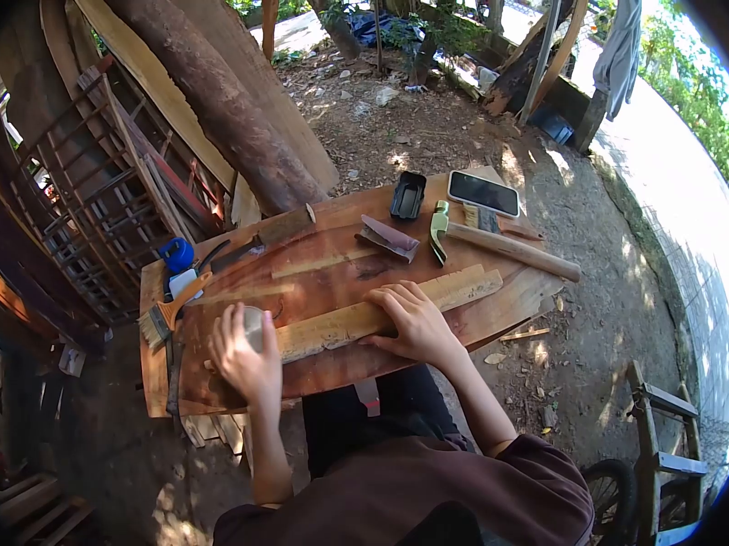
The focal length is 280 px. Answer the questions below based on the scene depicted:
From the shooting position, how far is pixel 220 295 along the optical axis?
0.434 metres

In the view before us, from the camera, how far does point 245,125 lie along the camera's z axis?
0.924 meters

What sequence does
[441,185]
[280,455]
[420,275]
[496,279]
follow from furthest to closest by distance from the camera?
[441,185] → [420,275] → [496,279] → [280,455]

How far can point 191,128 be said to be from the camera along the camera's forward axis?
3.073 ft

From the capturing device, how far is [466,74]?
204.7cm

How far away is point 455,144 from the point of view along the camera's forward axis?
1.796m

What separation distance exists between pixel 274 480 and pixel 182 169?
1504mm

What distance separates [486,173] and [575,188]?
4.959 feet

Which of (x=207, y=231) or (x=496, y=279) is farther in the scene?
(x=207, y=231)

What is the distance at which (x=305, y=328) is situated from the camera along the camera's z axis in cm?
37.8

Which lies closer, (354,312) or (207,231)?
(354,312)

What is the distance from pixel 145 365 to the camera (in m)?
0.381

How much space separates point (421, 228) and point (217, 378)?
42.5 cm

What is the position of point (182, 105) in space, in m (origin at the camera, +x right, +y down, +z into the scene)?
(-0.748, -0.711, 0.825)

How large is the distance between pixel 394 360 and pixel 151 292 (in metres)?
0.480

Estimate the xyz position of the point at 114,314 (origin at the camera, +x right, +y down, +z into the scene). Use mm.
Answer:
(-1607, 267, 1244)

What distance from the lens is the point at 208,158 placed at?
111.3 cm

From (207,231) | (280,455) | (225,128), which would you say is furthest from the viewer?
(207,231)

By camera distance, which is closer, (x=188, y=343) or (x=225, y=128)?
(x=188, y=343)

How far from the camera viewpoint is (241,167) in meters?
1.148

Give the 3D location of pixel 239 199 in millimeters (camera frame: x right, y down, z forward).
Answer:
(-631, -378, 1283)

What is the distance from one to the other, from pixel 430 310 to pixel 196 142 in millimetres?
1256

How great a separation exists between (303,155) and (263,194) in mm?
293
